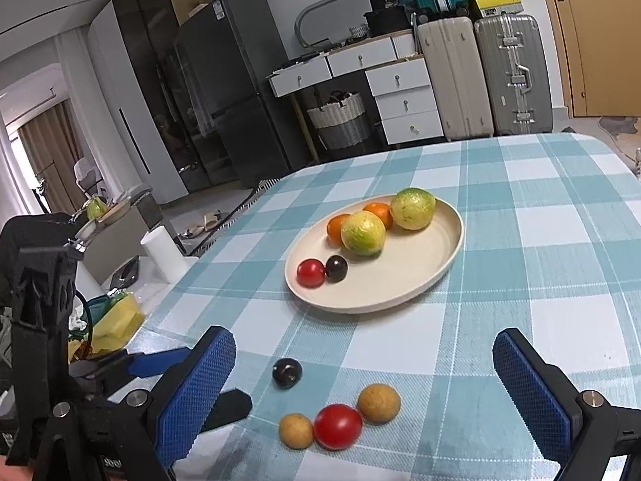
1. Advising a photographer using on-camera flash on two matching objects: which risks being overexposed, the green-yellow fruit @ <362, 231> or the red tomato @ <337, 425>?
the red tomato
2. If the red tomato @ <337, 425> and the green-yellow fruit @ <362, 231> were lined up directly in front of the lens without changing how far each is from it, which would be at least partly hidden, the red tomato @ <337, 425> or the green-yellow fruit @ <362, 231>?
the green-yellow fruit
